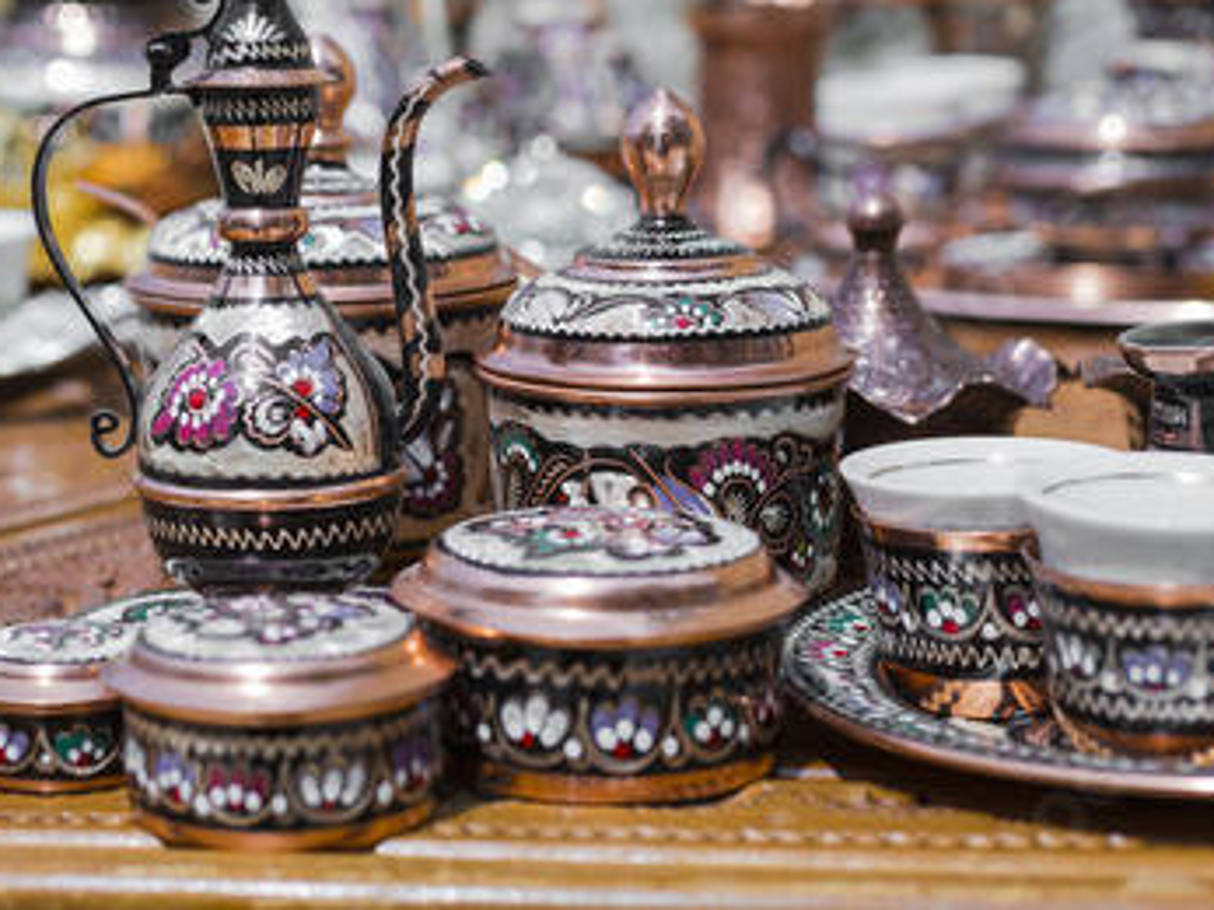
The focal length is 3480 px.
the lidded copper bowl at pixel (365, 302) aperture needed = 0.11m
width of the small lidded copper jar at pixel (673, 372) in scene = 0.09m
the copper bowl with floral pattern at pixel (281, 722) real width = 0.07m
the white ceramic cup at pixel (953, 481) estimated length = 0.06m
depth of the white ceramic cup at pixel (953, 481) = 0.82m
